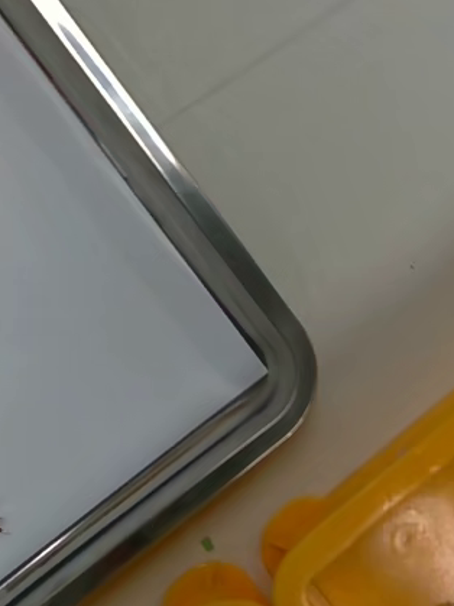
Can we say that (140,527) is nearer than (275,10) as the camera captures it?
Yes

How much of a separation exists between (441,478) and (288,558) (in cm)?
12.4

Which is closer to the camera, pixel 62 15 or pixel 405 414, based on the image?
pixel 62 15

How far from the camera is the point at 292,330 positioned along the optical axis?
0.917 feet

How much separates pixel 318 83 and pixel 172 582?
281 millimetres

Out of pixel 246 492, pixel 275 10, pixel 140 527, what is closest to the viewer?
pixel 140 527

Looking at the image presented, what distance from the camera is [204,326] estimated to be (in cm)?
30.1

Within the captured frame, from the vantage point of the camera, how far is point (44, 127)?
11.79 inches

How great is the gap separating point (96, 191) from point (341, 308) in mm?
143

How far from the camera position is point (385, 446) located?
311mm

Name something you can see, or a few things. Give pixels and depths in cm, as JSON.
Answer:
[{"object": "metal tray", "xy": [281, 368], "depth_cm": 29.4}]

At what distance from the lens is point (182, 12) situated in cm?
31.6

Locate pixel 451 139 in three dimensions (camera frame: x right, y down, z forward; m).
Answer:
(0.129, -0.094, 0.330)

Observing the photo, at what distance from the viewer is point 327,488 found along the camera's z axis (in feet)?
1.00

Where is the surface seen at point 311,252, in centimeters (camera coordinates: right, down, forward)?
(4.6, -2.7, 31.4)

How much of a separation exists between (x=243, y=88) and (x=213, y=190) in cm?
5.8

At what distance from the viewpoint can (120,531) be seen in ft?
0.89

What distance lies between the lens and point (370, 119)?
0.32 meters
